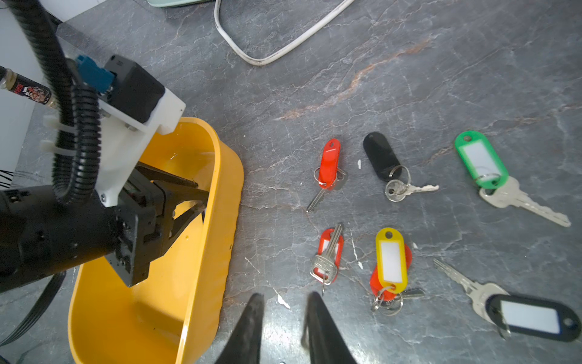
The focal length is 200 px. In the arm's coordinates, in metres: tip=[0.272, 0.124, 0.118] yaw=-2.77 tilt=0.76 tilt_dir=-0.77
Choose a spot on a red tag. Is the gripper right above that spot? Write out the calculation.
Red tag: at (374, 282)
Where the gripper would land: (328, 262)
Error right in the image: about 0.040 m
Error up in the image: about -0.013 m
Image right, in the arm's axes = (cos(yaw), sin(yaw)) = (cos(-2.77), sin(-2.77)) = (-0.932, -0.363)
Image up, in the arm's axes = (-sin(yaw), cos(yaw)) = (0.363, -0.932)
Move = error right * image right + error up * image up = 0.040 * (-0.932, -0.363) + (-0.013) * (0.363, -0.932) = (-0.042, -0.002) m
Goal = tip + move = (0.272, 0.124) + (-0.042, -0.002) = (0.230, 0.122) m
Length of the move = sqrt((-0.042)^2 + (-0.002)^2) = 0.042 m
Lined up (within 0.02 m)? 0.042 >= 0.02, so no
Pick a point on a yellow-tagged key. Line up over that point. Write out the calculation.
Yellow-tagged key: at (391, 254)
Where the gripper would land: (328, 262)
Error right in the image: about 0.054 m
Error up in the image: about 0.009 m
Image right, in the arm's axes = (cos(yaw), sin(yaw)) = (cos(-2.77), sin(-2.77)) = (-0.932, -0.363)
Image up, in the arm's axes = (-sin(yaw), cos(yaw)) = (0.363, -0.932)
Move = error right * image right + error up * image up = 0.054 * (-0.932, -0.363) + 0.009 * (0.363, -0.932) = (-0.047, -0.028) m
Goal = tip + move = (0.272, 0.124) + (-0.047, -0.028) = (0.225, 0.096) m
Length of the move = sqrt((-0.047)^2 + (-0.028)^2) = 0.055 m
Lined up before moving (within 0.02 m)? 0.055 >= 0.02, so no
